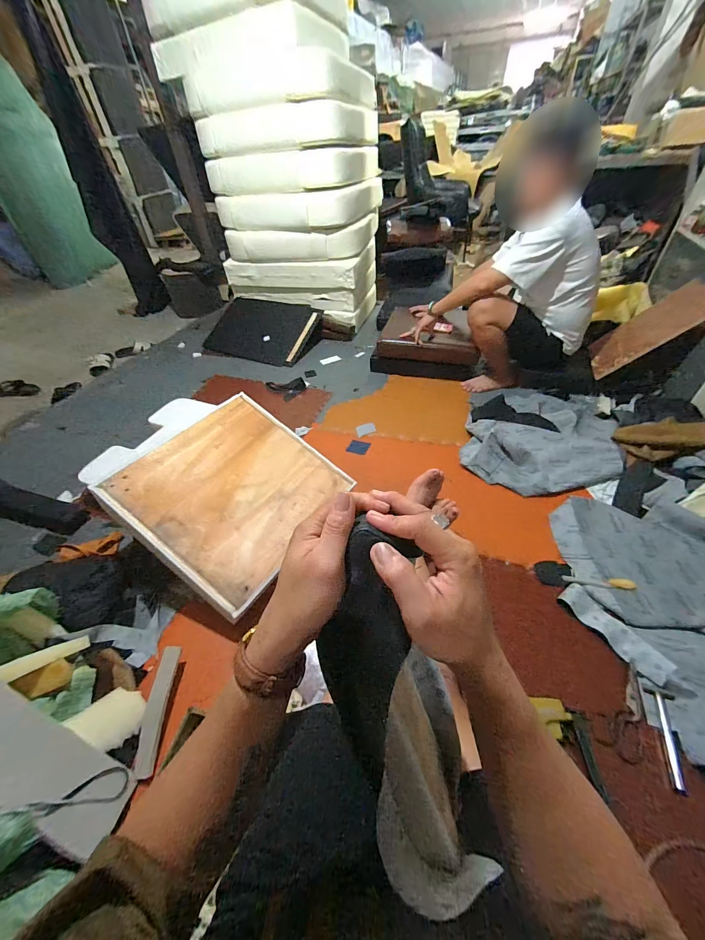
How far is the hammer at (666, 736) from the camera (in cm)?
68.5
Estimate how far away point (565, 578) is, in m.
0.919
